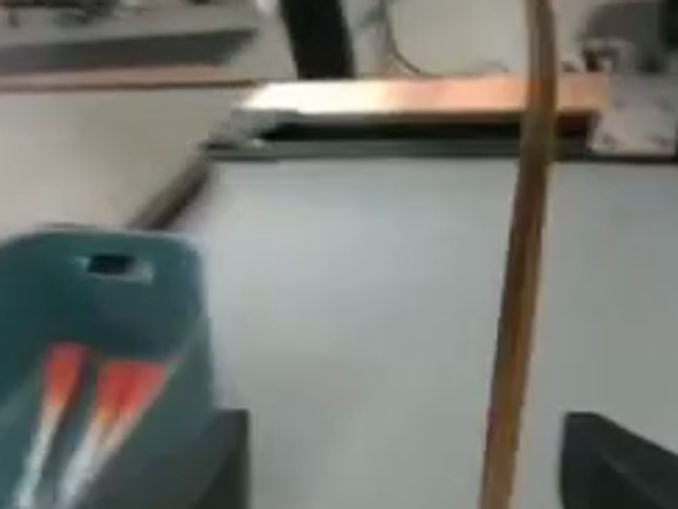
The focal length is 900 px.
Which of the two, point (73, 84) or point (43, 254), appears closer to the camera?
point (43, 254)

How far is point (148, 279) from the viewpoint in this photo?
472 millimetres

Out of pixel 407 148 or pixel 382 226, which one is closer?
pixel 382 226

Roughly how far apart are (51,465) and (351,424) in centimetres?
14.7

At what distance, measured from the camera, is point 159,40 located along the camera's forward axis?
12.773 feet

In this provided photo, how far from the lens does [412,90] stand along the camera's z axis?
29.35 inches

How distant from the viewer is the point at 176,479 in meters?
0.083

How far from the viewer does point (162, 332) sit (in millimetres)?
481

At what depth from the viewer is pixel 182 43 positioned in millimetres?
3809

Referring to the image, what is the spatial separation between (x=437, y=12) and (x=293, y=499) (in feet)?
10.947

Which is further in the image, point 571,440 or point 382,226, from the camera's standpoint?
point 382,226

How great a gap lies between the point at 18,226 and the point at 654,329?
2479mm

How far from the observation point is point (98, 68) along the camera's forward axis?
12.323 ft

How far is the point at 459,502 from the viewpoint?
375 mm

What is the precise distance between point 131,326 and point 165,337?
2.2cm

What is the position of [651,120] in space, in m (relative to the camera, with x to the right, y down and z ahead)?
(0.205, -0.087, 0.598)

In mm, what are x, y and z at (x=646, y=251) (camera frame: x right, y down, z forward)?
(169, -1, 499)
